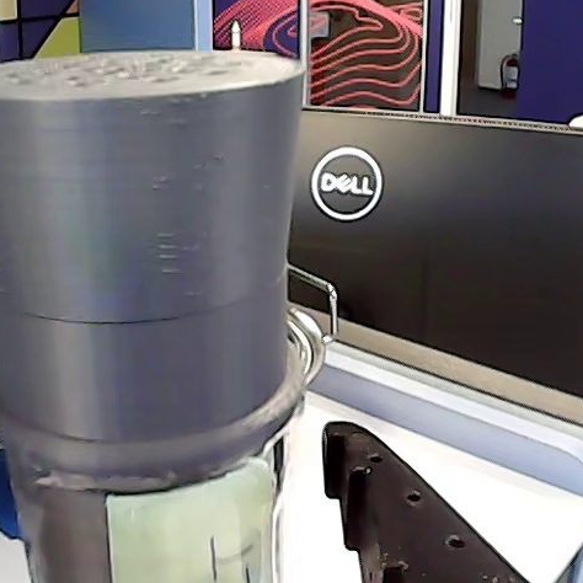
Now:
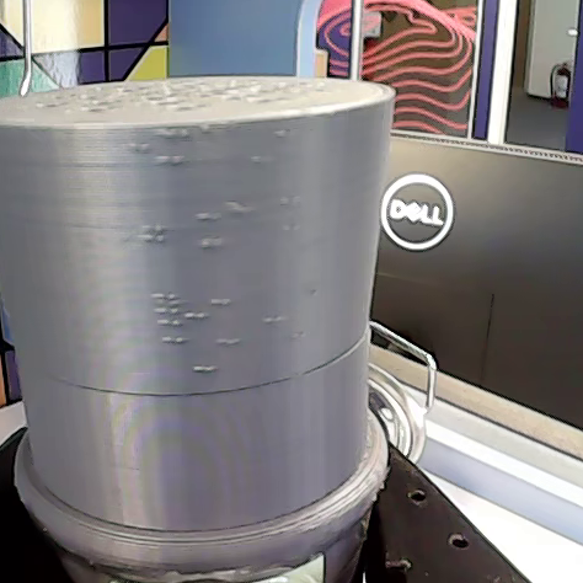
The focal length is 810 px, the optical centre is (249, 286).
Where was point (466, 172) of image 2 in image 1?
[393, 142]
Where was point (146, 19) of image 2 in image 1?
out of view
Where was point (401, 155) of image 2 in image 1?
[328, 129]
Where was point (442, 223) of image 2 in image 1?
[371, 192]
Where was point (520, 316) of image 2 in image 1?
[453, 281]
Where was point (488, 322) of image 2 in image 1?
[423, 289]
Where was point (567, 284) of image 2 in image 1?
[495, 247]
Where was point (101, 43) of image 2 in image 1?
[14, 16]
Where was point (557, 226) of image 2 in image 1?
[483, 192]
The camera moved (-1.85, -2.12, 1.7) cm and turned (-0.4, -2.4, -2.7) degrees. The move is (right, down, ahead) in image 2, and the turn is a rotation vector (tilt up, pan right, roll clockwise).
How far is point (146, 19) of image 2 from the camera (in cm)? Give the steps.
Same point in image 1: out of view, so can't triangulate
Depth by eye ≈ 28.8 cm
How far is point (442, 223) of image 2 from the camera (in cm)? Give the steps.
Same point in image 1: (371, 192)
Lens distortion: small
Corrected for the turn = (371, 192) rotated by (0.4, 2.4, 2.7) degrees = (411, 192)
Shift in x = 411 − 442 = -31 px
Pixels from centre = 411 − 249 = 162 px
Depth = (focal length × move right − pixels from centre × move ahead) / shift = (810 × (-1.85) − 162 × 1.7) / (-31) = (-1498.5 − 275.4) / (-31) = -1773.9 / (-31) = 57.2 cm
